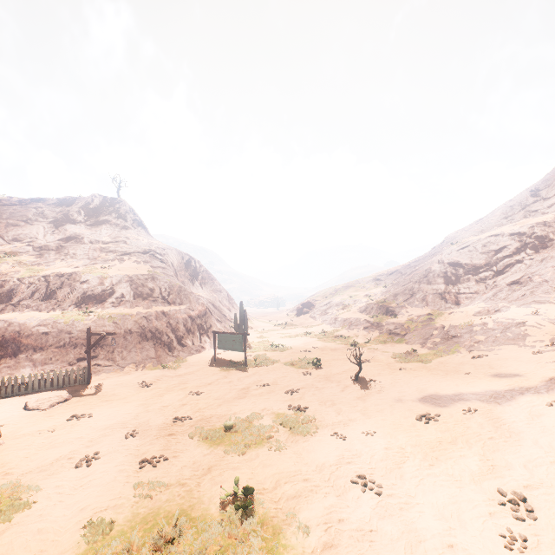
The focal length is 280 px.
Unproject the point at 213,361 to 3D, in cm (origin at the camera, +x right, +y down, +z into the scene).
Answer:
(-463, 608, 2017)

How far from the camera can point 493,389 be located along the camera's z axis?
11.3m

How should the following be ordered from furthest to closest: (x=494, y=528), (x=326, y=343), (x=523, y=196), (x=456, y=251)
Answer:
(x=523, y=196) → (x=456, y=251) → (x=326, y=343) → (x=494, y=528)

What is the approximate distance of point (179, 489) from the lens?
22.4 feet

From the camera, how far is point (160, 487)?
6859mm

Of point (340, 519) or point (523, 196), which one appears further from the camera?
point (523, 196)

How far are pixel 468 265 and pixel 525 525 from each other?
27934 millimetres

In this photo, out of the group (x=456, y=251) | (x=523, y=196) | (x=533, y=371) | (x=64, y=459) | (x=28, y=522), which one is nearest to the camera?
(x=28, y=522)

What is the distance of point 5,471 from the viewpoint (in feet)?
25.4

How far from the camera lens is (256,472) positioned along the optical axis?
7.37 m

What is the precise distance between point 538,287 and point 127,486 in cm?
2631

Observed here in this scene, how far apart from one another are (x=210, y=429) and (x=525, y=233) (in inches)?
1223

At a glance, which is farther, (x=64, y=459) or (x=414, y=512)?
(x=64, y=459)

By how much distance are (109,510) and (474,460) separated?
9114mm

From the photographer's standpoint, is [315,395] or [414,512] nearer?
[414,512]

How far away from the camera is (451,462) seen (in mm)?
7383

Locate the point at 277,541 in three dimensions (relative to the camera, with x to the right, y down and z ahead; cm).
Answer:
(-1, 502, 527)

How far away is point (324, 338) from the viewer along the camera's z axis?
2864cm

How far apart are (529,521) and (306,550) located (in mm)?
4530

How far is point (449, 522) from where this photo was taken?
18.5 feet

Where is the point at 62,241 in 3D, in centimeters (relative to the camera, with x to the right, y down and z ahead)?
(-2584, -432, 3328)

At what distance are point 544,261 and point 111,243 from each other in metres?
44.3

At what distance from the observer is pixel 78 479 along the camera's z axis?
7.30m
